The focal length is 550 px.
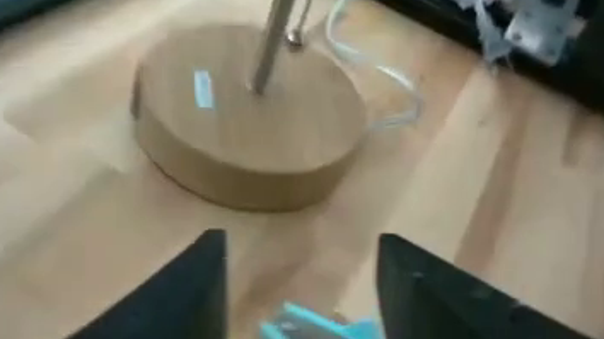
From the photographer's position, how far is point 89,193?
1.055 ft

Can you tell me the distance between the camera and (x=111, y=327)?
6.6 centimetres

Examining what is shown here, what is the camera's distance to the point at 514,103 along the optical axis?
505 mm

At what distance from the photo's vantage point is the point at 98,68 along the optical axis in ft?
1.321

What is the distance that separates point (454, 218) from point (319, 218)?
95 millimetres

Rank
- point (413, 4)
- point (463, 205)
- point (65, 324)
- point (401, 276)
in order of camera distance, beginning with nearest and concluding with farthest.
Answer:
point (401, 276) < point (65, 324) < point (463, 205) < point (413, 4)

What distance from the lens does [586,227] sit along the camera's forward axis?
407mm

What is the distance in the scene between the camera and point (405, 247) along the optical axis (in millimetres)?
100

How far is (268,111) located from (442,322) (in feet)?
0.959

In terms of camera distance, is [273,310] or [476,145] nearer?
[273,310]

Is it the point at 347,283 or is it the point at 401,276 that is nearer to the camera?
the point at 401,276

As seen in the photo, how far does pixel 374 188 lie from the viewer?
386 millimetres

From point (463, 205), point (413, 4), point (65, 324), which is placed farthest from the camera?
point (413, 4)

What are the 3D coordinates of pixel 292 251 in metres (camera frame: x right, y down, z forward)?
(-0.006, 0.049, 0.331)

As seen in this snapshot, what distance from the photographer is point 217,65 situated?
38.2 centimetres

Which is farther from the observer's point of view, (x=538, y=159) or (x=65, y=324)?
(x=538, y=159)

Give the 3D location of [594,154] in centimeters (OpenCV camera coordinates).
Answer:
(24.3, -1.3, 48.3)

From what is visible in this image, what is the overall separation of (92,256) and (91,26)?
22.7 centimetres

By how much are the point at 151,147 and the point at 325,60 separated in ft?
0.487

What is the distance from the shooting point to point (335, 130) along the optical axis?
364 mm

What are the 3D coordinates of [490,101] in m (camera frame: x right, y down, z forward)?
(0.163, -0.060, 0.497)

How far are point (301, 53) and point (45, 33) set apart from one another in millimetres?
201

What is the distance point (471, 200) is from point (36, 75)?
322 mm
